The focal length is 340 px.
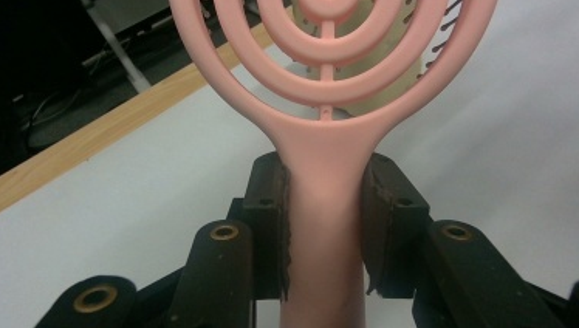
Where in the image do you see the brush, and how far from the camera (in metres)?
[325,175], 0.090 metres

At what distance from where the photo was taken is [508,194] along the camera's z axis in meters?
0.224

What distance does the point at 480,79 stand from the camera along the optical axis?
29.8cm

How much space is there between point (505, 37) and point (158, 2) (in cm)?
156.3

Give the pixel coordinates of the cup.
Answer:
(387,73)

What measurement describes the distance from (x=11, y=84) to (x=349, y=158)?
1.989 metres

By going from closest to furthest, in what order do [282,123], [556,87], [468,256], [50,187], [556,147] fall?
[468,256] → [282,123] → [556,147] → [556,87] → [50,187]

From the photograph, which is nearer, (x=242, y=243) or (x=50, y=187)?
(x=242, y=243)

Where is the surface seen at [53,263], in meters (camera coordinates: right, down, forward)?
(-0.189, 0.080, 0.266)

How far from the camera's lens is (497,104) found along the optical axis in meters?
0.276

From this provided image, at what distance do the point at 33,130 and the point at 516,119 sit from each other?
191.2 cm

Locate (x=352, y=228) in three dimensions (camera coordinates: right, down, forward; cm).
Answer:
(1.7, 1.8, 9.2)

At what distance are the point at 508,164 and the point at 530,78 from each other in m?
0.103

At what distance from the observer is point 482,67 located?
30.8cm

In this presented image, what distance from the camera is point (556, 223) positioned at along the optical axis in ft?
0.673

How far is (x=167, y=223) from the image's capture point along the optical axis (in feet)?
0.877

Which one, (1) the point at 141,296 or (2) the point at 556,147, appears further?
(2) the point at 556,147

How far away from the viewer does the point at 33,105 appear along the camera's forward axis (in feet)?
5.508

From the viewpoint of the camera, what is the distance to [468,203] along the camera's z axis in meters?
0.225
